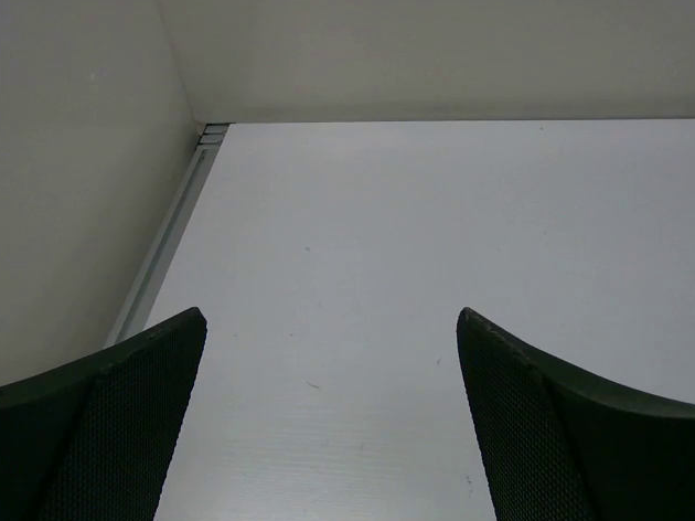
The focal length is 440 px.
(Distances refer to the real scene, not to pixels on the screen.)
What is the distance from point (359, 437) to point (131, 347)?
0.274 metres

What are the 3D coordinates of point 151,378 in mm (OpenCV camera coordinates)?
(-49, 29, 107)

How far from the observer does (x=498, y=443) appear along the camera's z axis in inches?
4.17

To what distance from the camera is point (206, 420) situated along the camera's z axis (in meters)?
0.356

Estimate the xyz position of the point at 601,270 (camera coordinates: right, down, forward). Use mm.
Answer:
(267, 11, 453)

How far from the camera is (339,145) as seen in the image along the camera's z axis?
632 mm

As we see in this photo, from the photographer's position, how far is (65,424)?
0.244ft

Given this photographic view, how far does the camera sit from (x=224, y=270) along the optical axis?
0.468 m

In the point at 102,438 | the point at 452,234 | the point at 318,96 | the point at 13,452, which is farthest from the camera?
the point at 318,96

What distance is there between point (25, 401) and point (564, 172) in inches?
24.46

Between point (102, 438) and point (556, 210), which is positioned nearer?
point (102, 438)

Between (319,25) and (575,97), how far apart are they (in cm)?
40.6

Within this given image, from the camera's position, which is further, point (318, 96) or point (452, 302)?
point (318, 96)

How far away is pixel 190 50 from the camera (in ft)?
2.096

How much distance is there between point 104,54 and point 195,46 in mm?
191

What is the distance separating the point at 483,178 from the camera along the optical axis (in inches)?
22.34

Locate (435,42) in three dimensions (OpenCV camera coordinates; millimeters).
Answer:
(125, -311, 620)

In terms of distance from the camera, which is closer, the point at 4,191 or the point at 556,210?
the point at 4,191

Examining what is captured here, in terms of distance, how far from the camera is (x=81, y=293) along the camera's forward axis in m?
0.426

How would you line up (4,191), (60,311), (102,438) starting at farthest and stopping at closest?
(60,311)
(4,191)
(102,438)

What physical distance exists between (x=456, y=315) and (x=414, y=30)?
1.379 ft

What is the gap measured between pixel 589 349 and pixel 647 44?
0.490m

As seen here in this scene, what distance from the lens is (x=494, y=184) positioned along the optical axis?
558 mm
